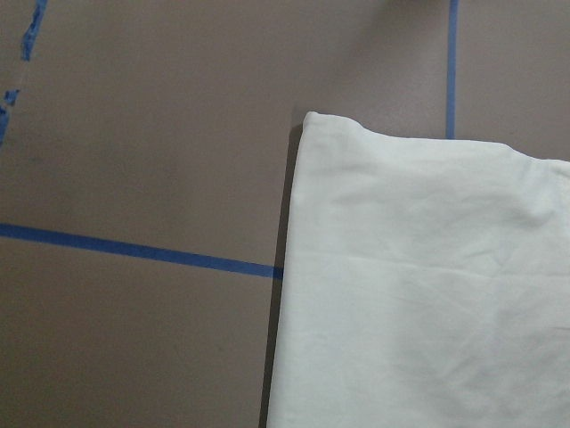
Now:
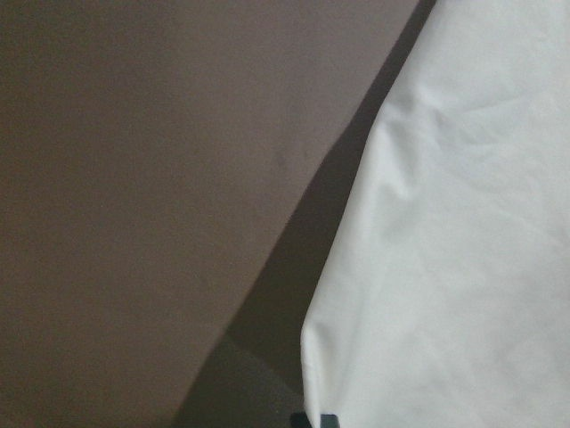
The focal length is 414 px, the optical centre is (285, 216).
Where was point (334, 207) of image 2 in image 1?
out of view
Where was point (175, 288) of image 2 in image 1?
out of view
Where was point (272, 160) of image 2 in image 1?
out of view
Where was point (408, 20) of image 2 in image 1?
out of view
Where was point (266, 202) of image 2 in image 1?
out of view
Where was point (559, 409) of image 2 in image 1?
out of view
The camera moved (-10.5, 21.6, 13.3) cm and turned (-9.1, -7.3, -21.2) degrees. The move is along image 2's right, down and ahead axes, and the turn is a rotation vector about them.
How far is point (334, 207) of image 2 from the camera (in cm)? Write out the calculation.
Same point in image 1: out of view, so can't triangulate
Estimated depth ≈ 20.5 cm
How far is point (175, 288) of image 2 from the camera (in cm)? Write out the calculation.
Same point in image 1: out of view, so can't triangulate
Estimated depth ≈ 19.5 cm
